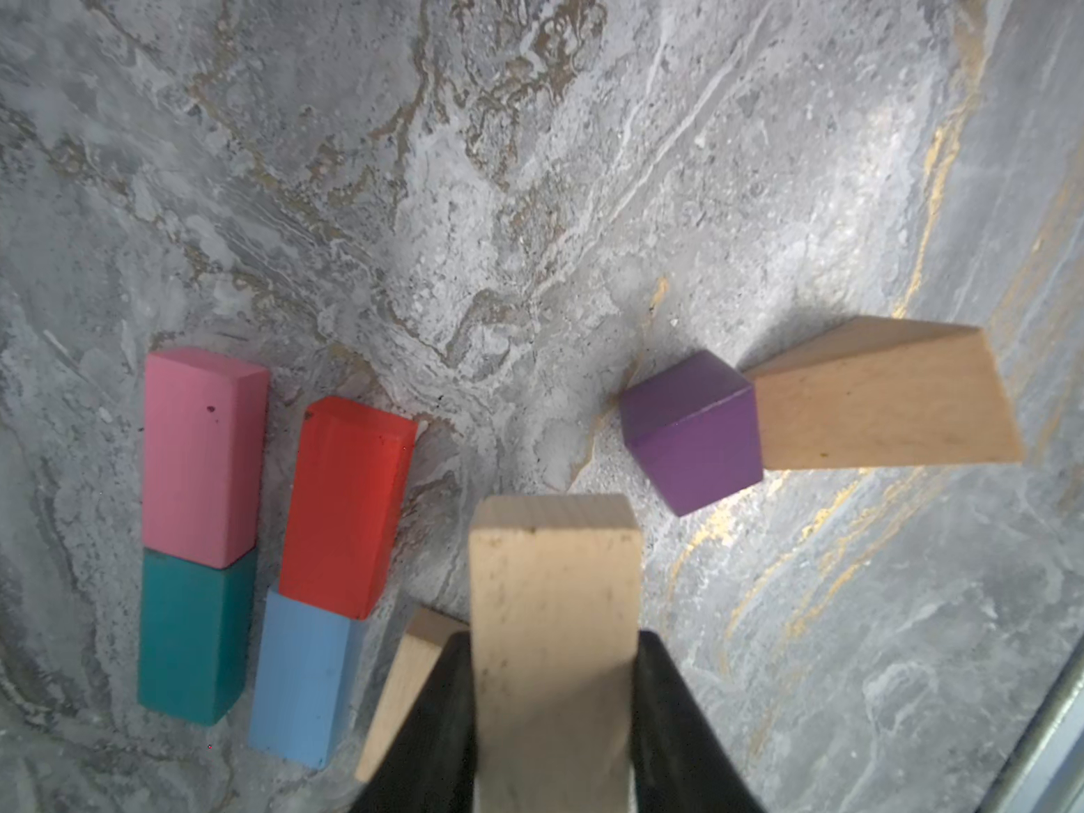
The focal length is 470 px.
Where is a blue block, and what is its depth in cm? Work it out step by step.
Pixel: (301, 680)
Opposite edges: (257, 669), (348, 691)
Size in the image = √((348 - 257)² + (691 - 669)²) = 94 px
Physical size ≈ 3.1 cm
Depth = focal length · physical size / size in the image = 470 · 3.1 / 94 = 15.5 cm
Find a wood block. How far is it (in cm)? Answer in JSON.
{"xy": [555, 572], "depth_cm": 7.9}
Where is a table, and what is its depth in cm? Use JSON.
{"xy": [478, 182], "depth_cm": 12.9}
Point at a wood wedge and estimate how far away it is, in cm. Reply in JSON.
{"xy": [877, 398], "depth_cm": 10.6}
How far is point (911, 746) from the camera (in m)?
0.156
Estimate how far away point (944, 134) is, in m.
0.117
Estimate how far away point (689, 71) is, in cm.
11.8
